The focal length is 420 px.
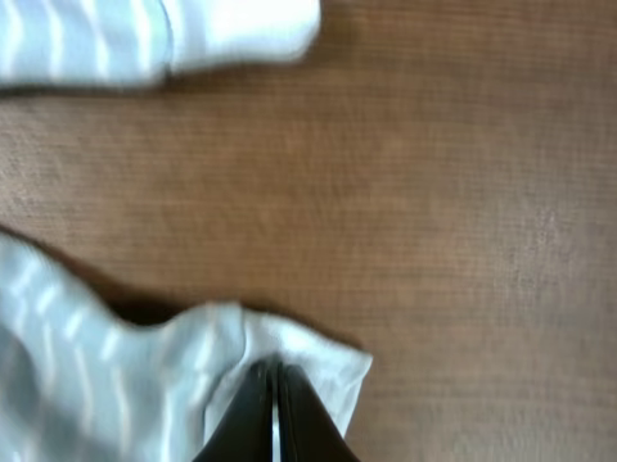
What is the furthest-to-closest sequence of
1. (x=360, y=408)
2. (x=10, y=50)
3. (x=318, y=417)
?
(x=360, y=408) > (x=10, y=50) > (x=318, y=417)

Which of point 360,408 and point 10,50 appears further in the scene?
point 360,408

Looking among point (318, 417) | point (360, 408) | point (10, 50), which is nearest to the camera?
point (318, 417)

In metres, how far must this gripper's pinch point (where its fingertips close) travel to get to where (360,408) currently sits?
0.027

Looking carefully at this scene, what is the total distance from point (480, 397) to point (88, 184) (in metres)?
0.115

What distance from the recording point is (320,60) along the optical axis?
0.101 m

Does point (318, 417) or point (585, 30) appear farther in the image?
point (585, 30)

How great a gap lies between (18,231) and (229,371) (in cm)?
6.2

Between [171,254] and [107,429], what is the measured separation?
0.048 meters

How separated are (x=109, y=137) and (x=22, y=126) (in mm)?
21

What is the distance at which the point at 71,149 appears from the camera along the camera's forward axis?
0.096 meters

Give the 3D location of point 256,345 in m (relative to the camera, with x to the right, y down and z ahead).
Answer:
(-0.013, 0.029, 0.103)

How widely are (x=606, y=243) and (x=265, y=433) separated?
0.103m

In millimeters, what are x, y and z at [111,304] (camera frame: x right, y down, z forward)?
(-49, 18, 100)

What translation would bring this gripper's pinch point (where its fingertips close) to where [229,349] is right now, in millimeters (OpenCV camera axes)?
(-14, -5, 6)

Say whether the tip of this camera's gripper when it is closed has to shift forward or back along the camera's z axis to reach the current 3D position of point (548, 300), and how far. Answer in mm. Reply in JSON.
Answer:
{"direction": "forward", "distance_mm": 19}

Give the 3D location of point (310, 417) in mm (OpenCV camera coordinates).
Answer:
(0, 30, 67)

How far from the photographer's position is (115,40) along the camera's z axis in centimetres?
9.1

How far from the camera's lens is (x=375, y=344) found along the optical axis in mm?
109

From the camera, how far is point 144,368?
100mm

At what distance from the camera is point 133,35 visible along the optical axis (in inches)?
3.58

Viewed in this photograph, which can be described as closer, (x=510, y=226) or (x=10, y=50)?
(x=10, y=50)

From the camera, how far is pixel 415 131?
106 mm

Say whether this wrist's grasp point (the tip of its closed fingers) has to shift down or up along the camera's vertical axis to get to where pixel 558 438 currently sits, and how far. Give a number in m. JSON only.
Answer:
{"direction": "down", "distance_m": 0.022}

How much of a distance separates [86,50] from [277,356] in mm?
85

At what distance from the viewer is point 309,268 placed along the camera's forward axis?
105mm

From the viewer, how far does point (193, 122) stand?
0.099 m
